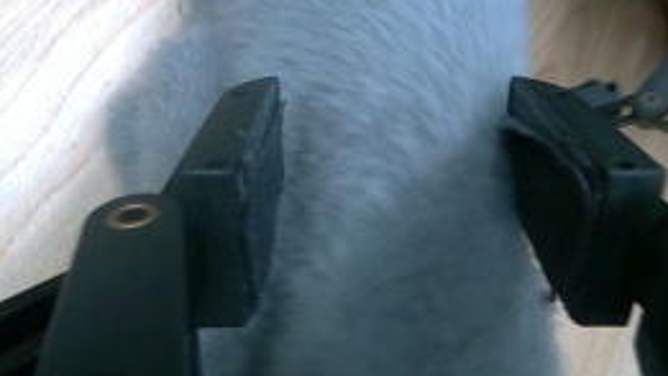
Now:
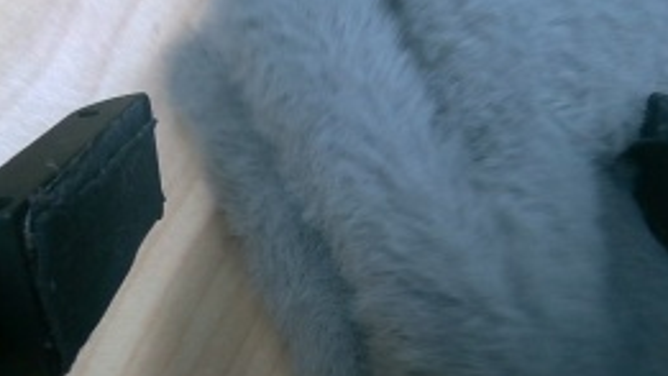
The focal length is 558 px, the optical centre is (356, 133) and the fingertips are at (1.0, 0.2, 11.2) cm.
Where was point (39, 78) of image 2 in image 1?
[3, 113]
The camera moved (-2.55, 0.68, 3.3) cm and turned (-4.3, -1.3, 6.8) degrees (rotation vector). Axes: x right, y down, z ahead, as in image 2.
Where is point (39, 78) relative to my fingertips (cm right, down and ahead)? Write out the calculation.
In image 1: (3, 113)
Lens distortion: small
Corrected for the turn = (3, 113) rotated by (4.3, 1.3, -6.8) degrees = (17, 112)
Shift in y = 112 - 78 = 34 px
Pixels from centre = 112 - 133 = -21 px
Depth = (focal length × move down - pixels from centre × move ahead) / shift = (558 × 0.68 - (-21) × 3.3) / 34 = (379.44 - (-69.3)) / 34 = 448.74 / 34 = 13.2 cm
Right of the camera = (x - centre x) × depth / focal length = (39 - 356) × 13.2 / 558 = -7.5 cm
Down from the camera = (y - centre y) × depth / focal length = (78 - 133) × 13.2 / 558 = -1.3 cm
From the fingertips = (right, down, depth) - fingertips = (-7.5, -1.3, 13.2) - (1.0, 0.2, 11.2) = (-8.5, -1.5, 2.0) cm
Would closing now pinch that exact spot? no
